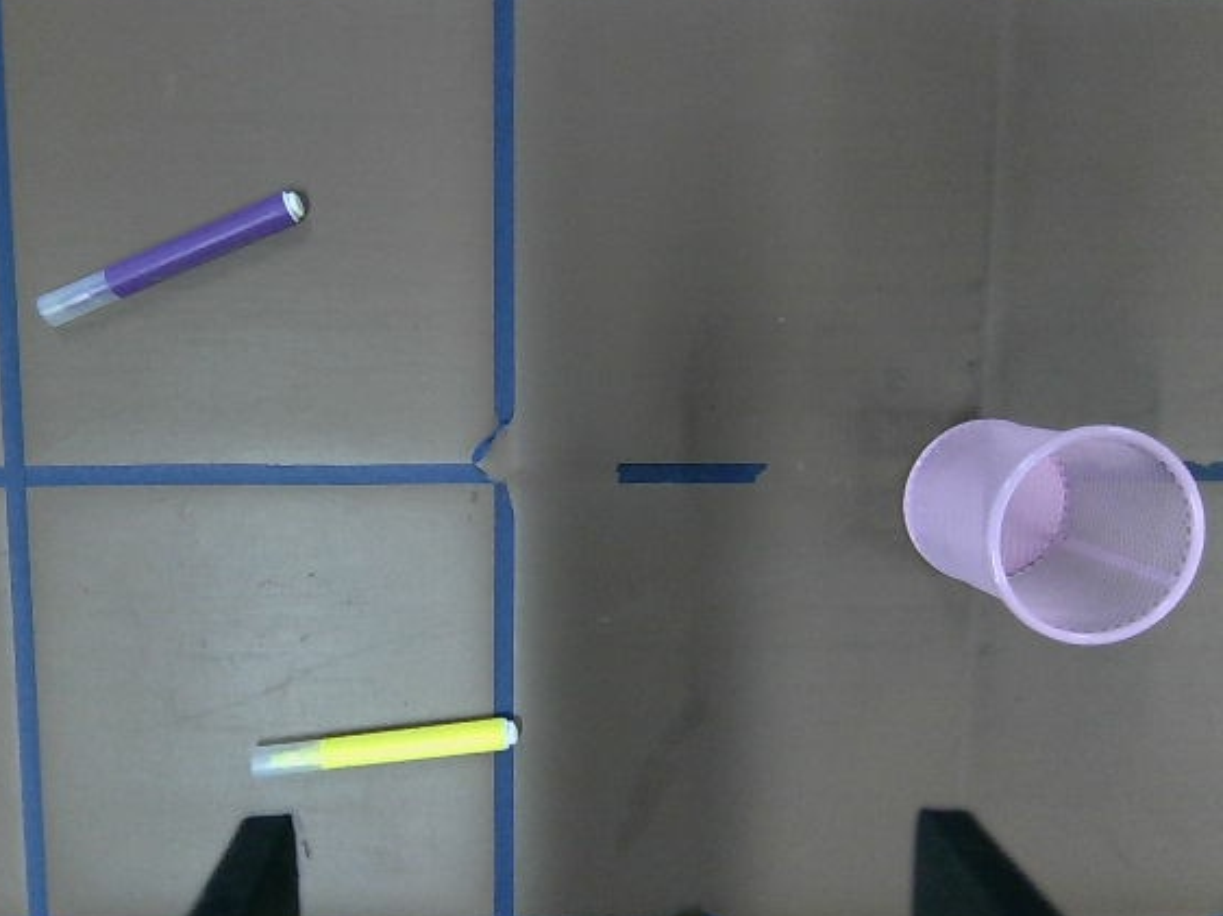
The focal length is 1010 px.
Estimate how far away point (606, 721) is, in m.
0.511
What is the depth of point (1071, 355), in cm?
49.7
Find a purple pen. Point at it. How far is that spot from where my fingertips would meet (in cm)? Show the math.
Where the fingertips would meet: pixel (610, 822), depth ~ 16.0 cm
Purple pen: pixel (170, 262), depth ~ 47.5 cm
Forward = object depth - fingertip depth = 47.5 - 16.0 = 31.5 cm
Right of the fingertips ~ -18.4 cm
Down from the fingertips ~ -15.0 cm
Straight-line distance = sqrt(forward**2 + right**2 + down**2) = sqrt(31.5**2 + (-18.4)**2 + (-15.0)**2) = 39.4 cm
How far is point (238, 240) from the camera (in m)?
0.477
